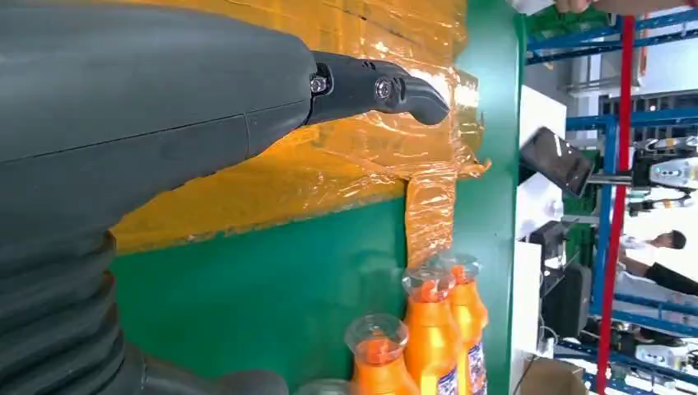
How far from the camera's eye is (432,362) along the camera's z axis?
40.6cm

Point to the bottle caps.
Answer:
[379, 346]

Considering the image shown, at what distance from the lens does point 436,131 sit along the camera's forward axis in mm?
466

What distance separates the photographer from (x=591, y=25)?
205.9 centimetres

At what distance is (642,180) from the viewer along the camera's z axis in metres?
3.08

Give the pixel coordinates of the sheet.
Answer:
(329, 164)

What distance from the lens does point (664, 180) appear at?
2.98 meters
